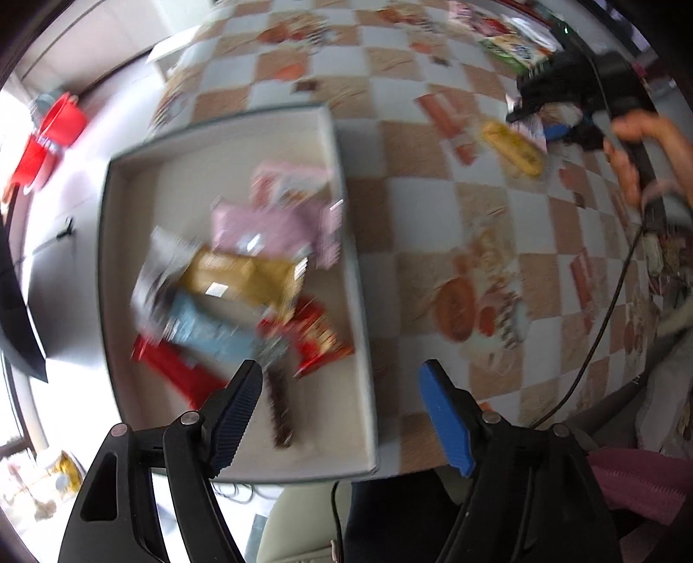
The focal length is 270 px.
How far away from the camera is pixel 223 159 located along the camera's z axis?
0.643 feet

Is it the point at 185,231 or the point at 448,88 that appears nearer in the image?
the point at 185,231

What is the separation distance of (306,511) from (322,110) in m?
0.686

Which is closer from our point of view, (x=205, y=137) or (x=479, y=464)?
(x=479, y=464)

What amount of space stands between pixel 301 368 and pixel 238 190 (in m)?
0.148

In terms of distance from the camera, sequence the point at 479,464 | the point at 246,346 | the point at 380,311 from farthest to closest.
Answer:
the point at 380,311 > the point at 246,346 > the point at 479,464

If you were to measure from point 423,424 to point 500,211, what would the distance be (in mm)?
209

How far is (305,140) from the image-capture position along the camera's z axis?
0.203 m

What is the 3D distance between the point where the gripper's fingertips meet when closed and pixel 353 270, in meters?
0.065

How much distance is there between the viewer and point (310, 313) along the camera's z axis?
0.174 metres

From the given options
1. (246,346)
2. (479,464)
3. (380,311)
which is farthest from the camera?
(380,311)

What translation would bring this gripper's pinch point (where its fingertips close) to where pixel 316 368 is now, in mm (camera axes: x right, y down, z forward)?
(-17, 16, 49)

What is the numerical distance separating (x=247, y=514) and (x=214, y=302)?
100.6cm

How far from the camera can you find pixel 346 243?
174mm

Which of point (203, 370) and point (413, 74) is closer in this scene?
point (203, 370)

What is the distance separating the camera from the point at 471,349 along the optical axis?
20.8cm

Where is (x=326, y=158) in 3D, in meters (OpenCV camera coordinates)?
(-0.012, -0.113, 0.203)

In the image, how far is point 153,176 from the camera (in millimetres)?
190

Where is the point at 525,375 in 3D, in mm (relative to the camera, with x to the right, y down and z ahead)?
(182, 79, 208)

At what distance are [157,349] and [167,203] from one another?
0.412 feet

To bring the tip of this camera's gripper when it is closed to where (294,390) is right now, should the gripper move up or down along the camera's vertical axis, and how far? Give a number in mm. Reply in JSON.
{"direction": "down", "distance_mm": 37}

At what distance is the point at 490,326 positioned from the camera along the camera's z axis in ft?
0.687

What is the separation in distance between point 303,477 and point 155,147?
11.90 inches

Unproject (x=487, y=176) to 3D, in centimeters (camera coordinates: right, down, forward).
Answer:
(14.5, -11.7, 21.6)

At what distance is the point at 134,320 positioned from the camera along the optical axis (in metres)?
0.181

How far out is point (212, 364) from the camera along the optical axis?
0.185 metres

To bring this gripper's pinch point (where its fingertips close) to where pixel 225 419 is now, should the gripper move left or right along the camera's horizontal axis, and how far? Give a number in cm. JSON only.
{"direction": "left", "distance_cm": 3.6}
